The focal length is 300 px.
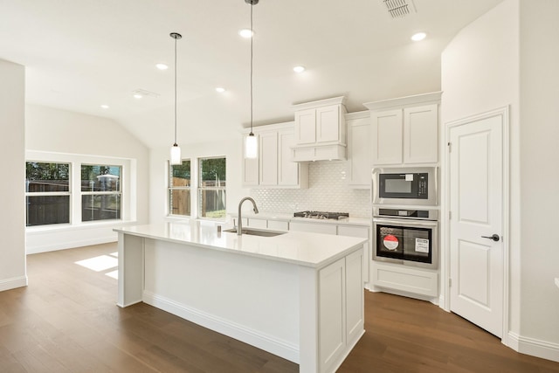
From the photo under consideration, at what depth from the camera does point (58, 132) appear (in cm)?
620

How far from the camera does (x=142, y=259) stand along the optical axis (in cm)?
363

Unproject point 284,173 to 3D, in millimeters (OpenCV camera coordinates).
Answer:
(85, -232, 5238)

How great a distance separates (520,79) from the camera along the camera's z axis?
2.53 metres

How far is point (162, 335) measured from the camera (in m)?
2.84

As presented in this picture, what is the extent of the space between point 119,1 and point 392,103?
10.4ft

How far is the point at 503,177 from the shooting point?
270 cm

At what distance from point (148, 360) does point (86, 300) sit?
186cm

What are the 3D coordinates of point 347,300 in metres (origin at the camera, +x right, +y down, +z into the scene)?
(0.58, 0.98, 2.54)

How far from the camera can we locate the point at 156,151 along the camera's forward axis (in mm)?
7859

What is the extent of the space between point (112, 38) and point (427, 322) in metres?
4.57

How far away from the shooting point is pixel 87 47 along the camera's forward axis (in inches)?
137

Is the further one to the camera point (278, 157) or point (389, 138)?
point (278, 157)

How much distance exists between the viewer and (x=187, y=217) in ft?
24.2

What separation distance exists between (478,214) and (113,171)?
7927mm

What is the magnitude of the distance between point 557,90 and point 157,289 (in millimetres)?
4336

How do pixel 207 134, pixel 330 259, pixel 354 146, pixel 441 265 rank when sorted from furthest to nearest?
pixel 207 134 → pixel 354 146 → pixel 441 265 → pixel 330 259

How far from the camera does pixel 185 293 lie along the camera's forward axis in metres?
3.20

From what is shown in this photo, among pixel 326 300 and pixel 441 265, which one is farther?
pixel 441 265

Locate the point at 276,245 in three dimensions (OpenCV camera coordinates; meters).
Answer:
(-0.03, 0.51, 2.52)

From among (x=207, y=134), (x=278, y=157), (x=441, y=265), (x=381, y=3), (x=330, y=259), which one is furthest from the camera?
(x=207, y=134)

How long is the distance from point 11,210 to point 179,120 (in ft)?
10.6
